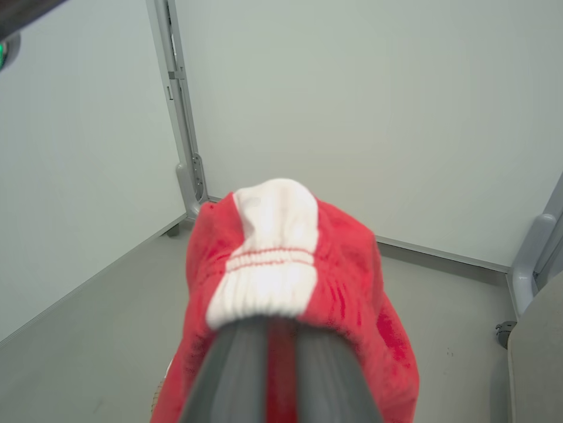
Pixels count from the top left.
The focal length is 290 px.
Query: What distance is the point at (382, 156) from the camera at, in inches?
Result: 28.5
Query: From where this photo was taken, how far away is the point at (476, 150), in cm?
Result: 63.0
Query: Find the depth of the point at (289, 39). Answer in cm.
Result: 68.6
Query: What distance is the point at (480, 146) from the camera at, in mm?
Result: 624
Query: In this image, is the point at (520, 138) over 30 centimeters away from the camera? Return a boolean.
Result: True
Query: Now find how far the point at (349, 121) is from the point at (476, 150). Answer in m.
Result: 0.284
